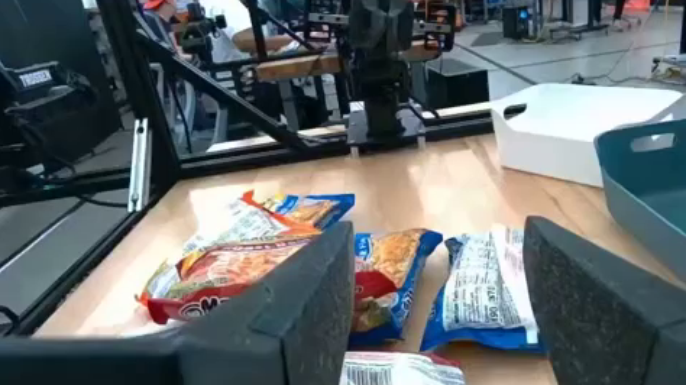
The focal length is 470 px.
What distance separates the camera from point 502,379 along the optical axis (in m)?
0.298

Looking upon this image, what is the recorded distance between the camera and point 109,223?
0.629 meters

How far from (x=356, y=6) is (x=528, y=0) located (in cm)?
455.1

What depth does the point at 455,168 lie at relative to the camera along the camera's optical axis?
63.1 centimetres

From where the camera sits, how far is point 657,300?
6.4 centimetres

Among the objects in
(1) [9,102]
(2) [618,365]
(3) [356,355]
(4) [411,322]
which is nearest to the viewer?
(2) [618,365]

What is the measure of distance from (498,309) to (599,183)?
275mm

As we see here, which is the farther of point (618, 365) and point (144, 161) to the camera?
point (144, 161)

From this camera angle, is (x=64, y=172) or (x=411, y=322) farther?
(x=64, y=172)

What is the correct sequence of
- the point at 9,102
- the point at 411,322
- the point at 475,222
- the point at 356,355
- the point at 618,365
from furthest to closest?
the point at 9,102 → the point at 475,222 → the point at 411,322 → the point at 356,355 → the point at 618,365

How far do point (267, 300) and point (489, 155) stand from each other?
0.627m

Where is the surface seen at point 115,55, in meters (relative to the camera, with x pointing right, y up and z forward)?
(-0.313, 0.190, 0.673)

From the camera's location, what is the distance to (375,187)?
61.7 cm

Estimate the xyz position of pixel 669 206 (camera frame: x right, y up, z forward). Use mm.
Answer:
(327, -14, 441)

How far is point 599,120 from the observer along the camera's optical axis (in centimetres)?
57.6

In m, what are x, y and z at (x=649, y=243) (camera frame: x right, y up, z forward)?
(0.266, -0.045, 0.385)

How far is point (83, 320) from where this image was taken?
1.469ft

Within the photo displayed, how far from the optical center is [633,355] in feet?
0.204

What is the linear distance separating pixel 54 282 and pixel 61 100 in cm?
36.1

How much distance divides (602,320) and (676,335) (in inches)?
0.59

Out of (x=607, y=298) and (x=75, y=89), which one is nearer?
(x=607, y=298)

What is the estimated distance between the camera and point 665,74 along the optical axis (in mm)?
3036

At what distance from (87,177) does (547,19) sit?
4680 mm
